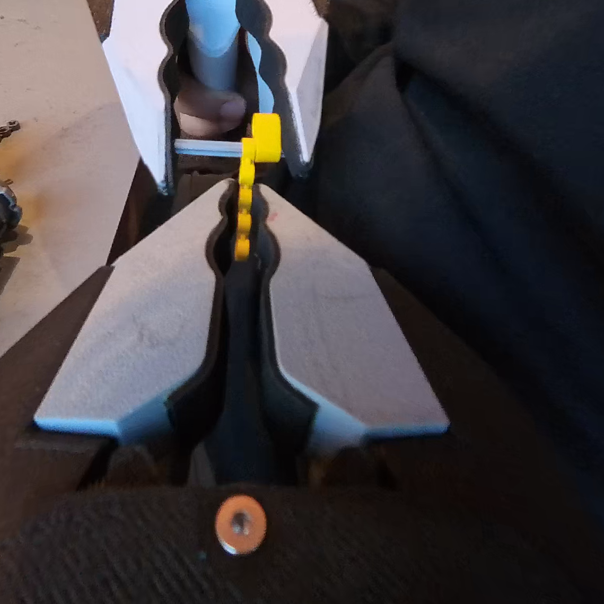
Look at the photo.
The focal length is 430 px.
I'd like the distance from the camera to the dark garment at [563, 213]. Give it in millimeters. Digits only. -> 125
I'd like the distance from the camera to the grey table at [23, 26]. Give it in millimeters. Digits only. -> 320
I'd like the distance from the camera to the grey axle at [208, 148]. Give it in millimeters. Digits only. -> 127
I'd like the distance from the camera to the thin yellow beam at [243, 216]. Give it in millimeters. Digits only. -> 125
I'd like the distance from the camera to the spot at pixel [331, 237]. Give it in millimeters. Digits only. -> 105
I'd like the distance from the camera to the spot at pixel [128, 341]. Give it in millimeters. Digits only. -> 76
